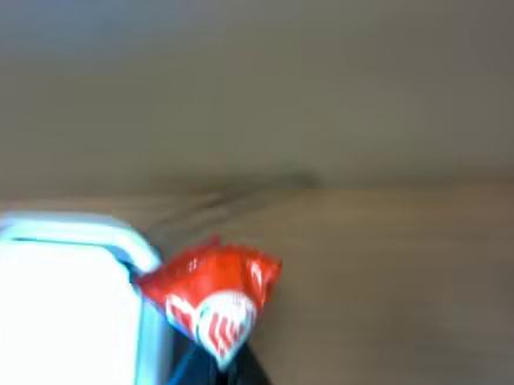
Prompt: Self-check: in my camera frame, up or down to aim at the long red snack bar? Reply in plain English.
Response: For the jaws to point directly at the long red snack bar, the camera frame direction is up.

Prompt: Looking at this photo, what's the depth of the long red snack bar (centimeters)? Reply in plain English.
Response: Relative to the camera, the long red snack bar sits at a depth of 7.5cm.

